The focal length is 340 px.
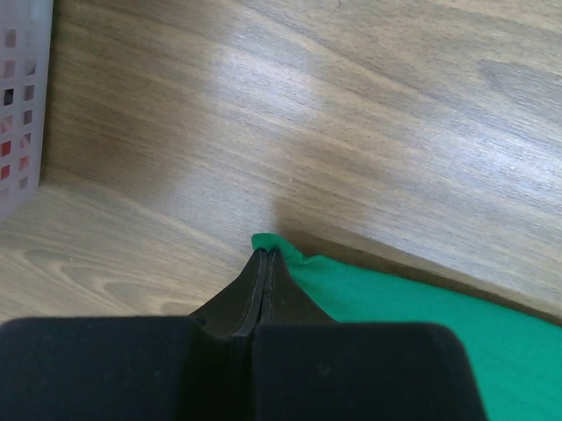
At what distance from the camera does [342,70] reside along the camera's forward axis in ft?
0.460

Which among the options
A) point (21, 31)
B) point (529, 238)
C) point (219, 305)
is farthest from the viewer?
point (529, 238)

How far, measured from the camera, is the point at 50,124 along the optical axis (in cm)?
16.7

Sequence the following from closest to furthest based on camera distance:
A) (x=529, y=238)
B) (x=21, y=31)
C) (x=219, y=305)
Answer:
(x=219, y=305), (x=21, y=31), (x=529, y=238)

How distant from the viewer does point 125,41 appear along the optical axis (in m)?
0.148

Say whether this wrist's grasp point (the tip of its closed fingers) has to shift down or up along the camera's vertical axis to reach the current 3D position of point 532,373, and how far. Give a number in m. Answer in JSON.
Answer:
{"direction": "down", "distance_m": 0.062}

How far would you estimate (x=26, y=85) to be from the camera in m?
0.139

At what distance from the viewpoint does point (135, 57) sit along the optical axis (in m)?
0.150

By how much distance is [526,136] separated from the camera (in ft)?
0.455

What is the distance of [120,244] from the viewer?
18.7 centimetres

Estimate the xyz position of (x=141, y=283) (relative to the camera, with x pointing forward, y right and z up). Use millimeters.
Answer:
(194, -80, -39)

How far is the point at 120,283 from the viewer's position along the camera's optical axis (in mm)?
196

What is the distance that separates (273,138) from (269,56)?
34 millimetres

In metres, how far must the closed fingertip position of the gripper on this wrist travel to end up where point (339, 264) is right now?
0.039

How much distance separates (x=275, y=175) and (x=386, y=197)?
0.052m

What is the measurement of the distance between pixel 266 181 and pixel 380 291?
0.249 feet

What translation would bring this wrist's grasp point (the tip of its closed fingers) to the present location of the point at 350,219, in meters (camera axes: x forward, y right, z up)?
(0.013, 0.038, 0.016)

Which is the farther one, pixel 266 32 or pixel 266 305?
pixel 266 32

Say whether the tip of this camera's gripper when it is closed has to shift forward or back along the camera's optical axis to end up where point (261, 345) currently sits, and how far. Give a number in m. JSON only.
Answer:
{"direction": "back", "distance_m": 0.117}

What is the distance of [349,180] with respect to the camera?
6.14 inches

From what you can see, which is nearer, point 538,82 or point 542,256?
point 538,82

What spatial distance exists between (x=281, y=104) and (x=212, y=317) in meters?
0.101

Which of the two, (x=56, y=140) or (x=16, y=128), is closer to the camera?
(x=16, y=128)

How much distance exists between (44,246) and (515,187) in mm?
243

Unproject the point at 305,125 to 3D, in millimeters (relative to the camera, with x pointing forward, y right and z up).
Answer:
(150, 10, 39)

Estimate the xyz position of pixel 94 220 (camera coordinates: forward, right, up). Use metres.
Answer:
(0.184, -0.102, -0.003)

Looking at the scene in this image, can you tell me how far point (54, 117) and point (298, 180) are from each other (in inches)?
4.83
